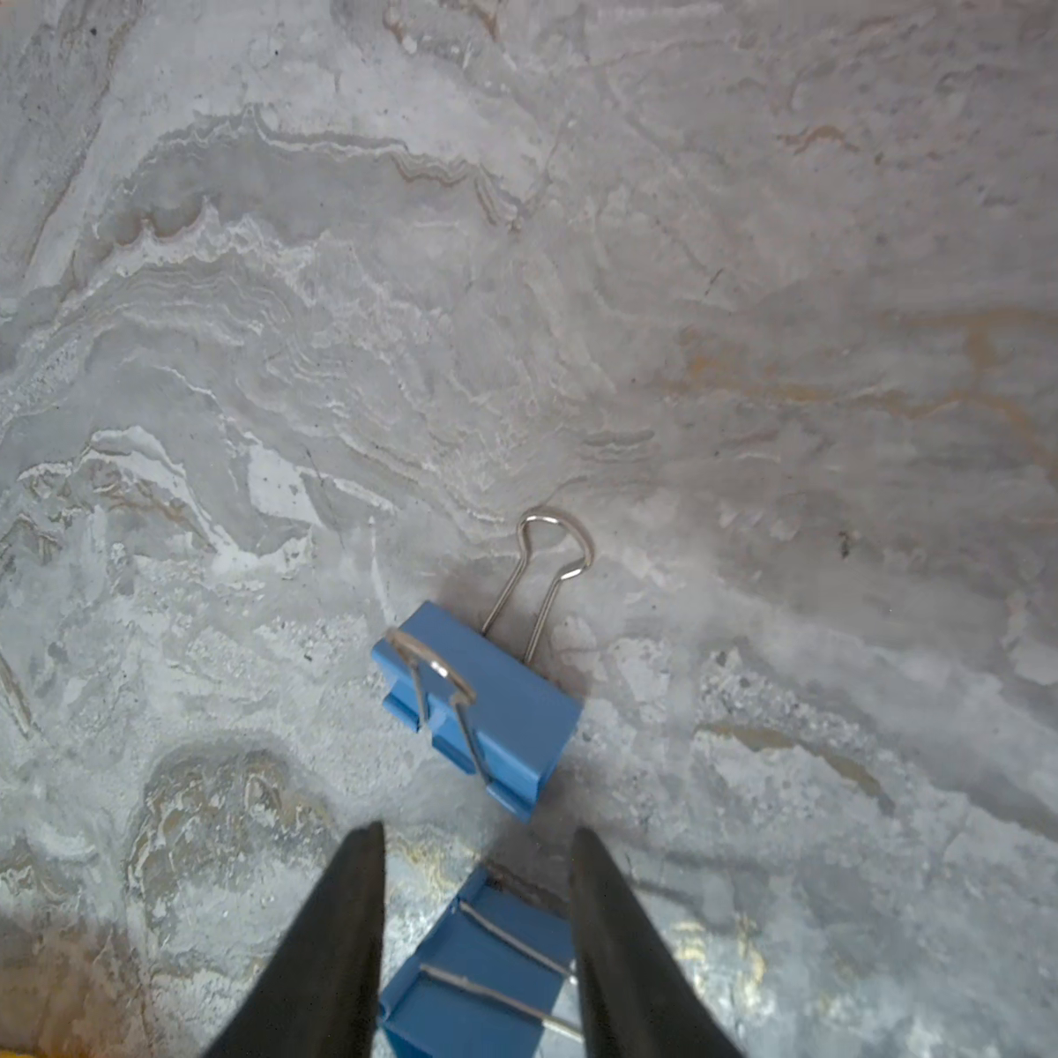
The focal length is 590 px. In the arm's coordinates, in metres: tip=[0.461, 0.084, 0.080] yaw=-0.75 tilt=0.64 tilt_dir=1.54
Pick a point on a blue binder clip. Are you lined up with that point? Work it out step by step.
Blue binder clip: pixel (501, 721)
Where the gripper would land if it went straight down: (592, 732)
Offset right in the image ≈ -0.017 m
Offset up in the image ≈ 0.006 m
Image right, in the arm's axes = (cos(yaw), sin(yaw)) = (cos(-0.75), sin(-0.75)) = (0.732, -0.682)
Image up, in the arm's axes = (-sin(yaw), cos(yaw)) = (0.682, 0.732)
Move = offset right · image right + offset up · image up = -0.017 · (0.732, -0.682) + 0.006 · (0.682, 0.732) = (-0.008, 0.016) m
New position = tip + move = (0.461, 0.084) + (-0.008, 0.016) = (0.453, 0.100) m
Length of the move = √((-0.008)² + 0.016²) = 0.018 m
Lined up (within 0.02 m)? 0.018 < 0.02, so yes
